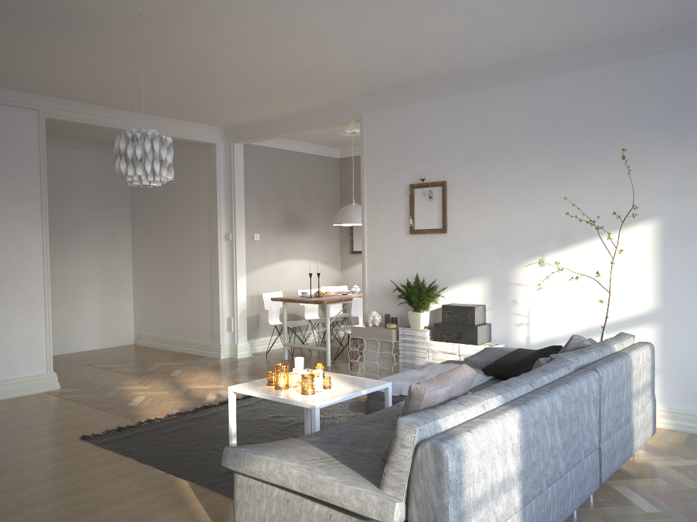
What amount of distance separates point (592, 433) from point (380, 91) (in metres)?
3.77

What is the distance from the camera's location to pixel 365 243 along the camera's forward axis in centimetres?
602

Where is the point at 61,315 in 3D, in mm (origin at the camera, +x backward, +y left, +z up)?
(-7843, 3728, -579)

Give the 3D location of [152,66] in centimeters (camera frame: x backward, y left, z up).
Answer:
(-480, 156, 162)

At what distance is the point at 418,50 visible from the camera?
14.7 ft

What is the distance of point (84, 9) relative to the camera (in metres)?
3.65

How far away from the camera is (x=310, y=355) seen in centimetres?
746

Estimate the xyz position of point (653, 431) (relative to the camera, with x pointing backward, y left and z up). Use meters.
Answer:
(-3.79, -1.91, -1.01)

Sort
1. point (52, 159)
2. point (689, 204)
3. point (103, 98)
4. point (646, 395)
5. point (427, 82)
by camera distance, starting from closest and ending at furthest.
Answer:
point (646, 395) → point (689, 204) → point (427, 82) → point (103, 98) → point (52, 159)

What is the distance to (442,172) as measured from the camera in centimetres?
543

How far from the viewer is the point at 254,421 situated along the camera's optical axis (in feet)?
15.1

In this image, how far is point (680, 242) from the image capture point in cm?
422

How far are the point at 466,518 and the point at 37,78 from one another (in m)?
4.95

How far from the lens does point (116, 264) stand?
8.42 m

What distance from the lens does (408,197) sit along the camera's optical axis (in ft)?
18.6

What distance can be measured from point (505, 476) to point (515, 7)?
2845 millimetres

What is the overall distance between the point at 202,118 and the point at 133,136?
309 centimetres

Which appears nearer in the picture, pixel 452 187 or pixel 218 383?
pixel 452 187

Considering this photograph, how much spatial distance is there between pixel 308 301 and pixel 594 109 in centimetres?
356

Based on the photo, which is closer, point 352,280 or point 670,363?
point 670,363

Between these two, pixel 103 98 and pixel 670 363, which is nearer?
pixel 670 363

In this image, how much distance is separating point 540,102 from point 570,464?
10.2ft

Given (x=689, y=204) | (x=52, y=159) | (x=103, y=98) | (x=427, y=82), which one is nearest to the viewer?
(x=689, y=204)
